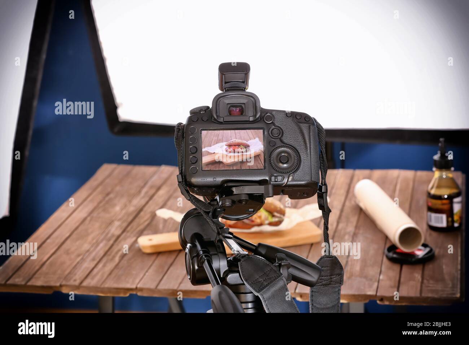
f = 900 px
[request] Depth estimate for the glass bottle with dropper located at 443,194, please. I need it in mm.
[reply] 1705
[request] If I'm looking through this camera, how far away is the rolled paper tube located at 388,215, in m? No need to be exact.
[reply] 1.67
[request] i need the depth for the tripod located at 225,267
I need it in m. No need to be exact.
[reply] 1.04
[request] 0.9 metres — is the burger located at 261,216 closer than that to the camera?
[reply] nope
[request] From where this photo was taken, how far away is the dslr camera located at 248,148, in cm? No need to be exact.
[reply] 107
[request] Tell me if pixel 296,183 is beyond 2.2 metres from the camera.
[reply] nope
